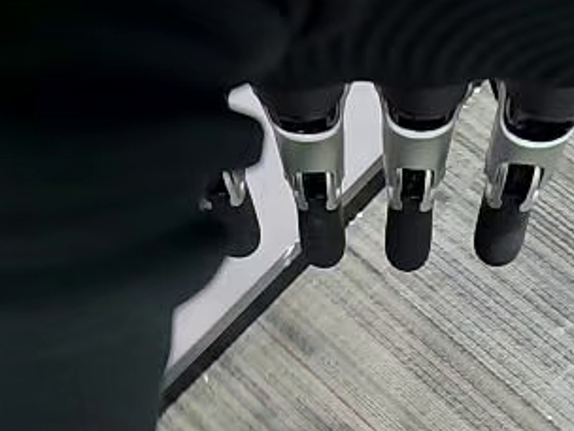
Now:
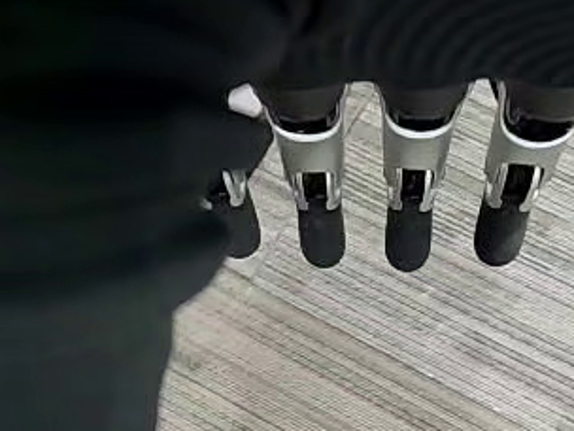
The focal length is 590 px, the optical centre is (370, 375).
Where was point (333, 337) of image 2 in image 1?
[454, 353]
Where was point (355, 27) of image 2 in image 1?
on the gripper
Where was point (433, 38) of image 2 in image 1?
on the gripper
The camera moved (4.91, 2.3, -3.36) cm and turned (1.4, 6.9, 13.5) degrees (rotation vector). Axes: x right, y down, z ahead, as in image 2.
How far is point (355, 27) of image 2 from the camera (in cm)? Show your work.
Match in image 1: it moves with the camera, so can't triangulate
Depth ≈ 7.2 cm
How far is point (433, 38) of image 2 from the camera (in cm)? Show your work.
Match in image 1: it moves with the camera, so can't triangulate
Depth ≈ 7.6 cm
